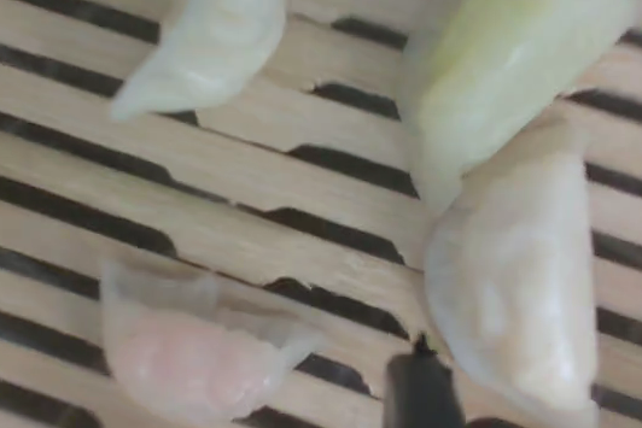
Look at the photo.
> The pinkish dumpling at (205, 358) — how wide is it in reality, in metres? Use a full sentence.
The span of the pinkish dumpling at (205, 358) from edge to edge is 0.037 metres.
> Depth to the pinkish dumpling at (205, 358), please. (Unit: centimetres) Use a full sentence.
Measured from the camera, the pinkish dumpling at (205, 358) is 20.5 centimetres away.
